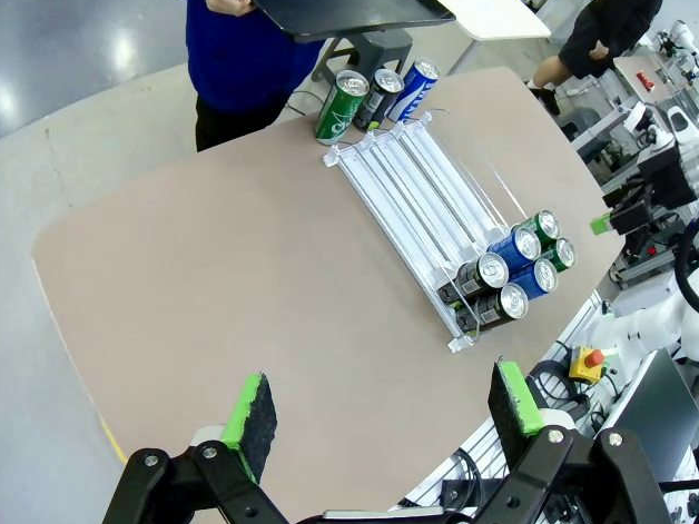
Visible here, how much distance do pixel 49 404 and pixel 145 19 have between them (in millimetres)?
1905

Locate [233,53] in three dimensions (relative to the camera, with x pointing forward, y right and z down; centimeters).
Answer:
(64.1, -21.0, -37.6)

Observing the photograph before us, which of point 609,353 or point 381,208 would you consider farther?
point 609,353

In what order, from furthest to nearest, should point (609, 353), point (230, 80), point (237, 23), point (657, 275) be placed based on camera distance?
point (657, 275) > point (609, 353) > point (230, 80) > point (237, 23)

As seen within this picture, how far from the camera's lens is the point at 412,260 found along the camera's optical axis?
0.636 metres

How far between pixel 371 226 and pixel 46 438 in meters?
1.283

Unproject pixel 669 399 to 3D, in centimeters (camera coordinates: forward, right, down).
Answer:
(77.1, 83.9, 36.0)

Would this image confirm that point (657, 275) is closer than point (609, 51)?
No

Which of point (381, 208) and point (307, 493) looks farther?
point (381, 208)

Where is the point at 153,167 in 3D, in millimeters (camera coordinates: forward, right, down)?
(1461, -790, -381)

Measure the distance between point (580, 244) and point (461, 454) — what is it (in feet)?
1.768

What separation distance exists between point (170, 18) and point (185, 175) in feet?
6.016

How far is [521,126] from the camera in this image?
2.949 ft

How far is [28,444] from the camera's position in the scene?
37.18 inches

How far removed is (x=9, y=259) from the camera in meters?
1.119

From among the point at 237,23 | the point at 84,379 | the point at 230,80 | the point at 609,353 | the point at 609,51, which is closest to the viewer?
the point at 84,379

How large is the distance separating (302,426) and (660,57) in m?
3.758

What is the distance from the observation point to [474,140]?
2.640 ft

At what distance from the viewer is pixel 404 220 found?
2.163 ft

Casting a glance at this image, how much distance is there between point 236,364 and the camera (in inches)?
19.61

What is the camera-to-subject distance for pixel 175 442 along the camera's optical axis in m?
0.436

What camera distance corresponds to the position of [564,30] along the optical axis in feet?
9.983

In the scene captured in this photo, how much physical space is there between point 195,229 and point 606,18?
2353 millimetres
